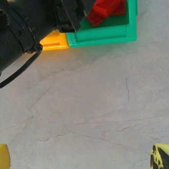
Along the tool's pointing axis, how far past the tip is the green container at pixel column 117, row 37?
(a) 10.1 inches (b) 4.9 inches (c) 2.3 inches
a

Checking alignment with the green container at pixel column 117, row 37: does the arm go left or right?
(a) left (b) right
b

